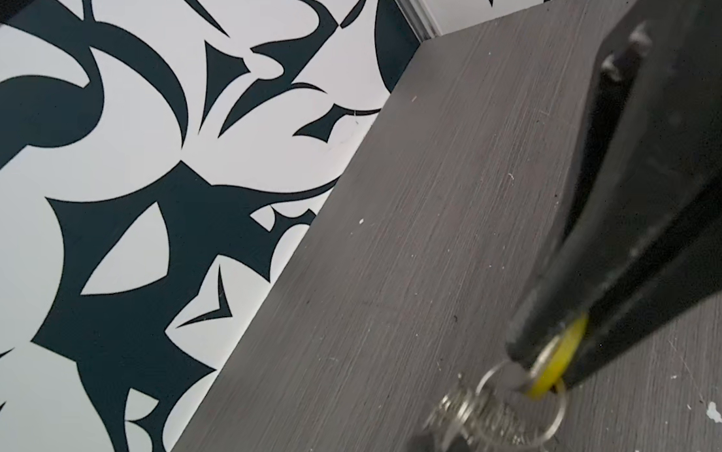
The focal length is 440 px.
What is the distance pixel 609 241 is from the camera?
6.8 cm

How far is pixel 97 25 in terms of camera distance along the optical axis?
0.54 metres

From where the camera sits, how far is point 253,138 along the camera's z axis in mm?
653

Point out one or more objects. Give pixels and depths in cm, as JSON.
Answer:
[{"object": "keys", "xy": [562, 347], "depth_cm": 7.9}]

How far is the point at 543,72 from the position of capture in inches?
20.59

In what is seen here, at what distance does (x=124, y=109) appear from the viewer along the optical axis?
1.823 feet

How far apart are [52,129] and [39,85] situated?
1.67 inches

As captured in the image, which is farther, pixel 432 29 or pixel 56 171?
pixel 432 29

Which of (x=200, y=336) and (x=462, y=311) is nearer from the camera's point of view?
(x=462, y=311)

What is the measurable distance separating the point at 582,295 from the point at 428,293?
0.37 metres

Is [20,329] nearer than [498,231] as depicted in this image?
No

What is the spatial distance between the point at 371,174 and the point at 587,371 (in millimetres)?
572

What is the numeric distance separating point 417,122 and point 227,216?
0.30 meters

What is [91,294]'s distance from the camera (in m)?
0.54

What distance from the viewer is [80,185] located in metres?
0.53

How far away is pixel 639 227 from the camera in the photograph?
64mm

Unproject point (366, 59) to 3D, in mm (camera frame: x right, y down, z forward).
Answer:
(17, -278, 779)

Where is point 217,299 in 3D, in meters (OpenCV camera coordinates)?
(-0.183, 0.091, 0.625)
